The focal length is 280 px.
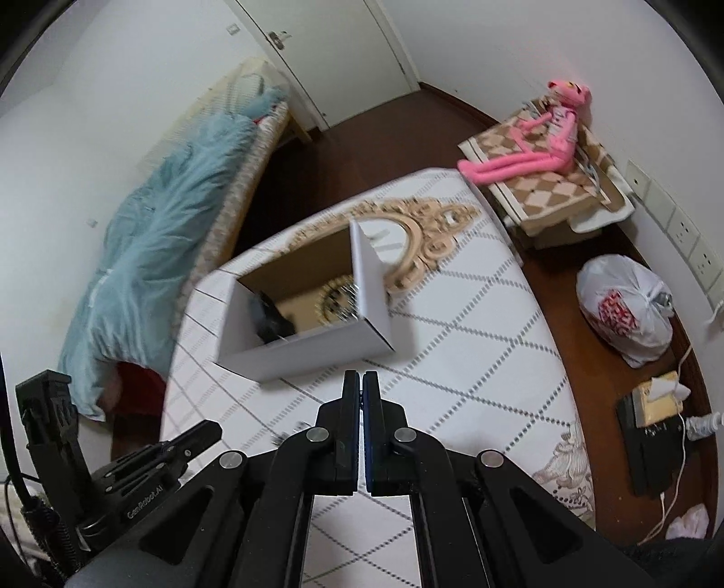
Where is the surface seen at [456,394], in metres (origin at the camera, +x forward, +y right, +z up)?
(0.216, 0.081, -0.072)

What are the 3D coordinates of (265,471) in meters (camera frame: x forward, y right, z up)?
(0.067, -0.027, -0.047)

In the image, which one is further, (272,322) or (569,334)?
(569,334)

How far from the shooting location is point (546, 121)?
519mm

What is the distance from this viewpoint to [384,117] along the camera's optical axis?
168.6 centimetres

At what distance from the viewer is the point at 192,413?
0.347m

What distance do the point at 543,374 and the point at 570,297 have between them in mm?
574

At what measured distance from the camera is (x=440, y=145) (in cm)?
118.8

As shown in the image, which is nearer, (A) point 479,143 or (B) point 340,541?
(B) point 340,541

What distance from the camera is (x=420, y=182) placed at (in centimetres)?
37.6

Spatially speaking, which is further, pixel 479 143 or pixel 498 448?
pixel 479 143

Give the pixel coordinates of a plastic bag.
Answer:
(629, 312)

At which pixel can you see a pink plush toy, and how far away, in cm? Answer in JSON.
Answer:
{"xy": [539, 140], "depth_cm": 60.1}

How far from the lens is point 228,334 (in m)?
0.295

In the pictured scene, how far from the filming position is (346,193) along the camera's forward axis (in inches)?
50.93

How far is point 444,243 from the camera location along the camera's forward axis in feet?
0.990

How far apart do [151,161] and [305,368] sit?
2.712 meters

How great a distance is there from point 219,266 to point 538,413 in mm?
765

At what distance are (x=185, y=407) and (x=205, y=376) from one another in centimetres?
6.9
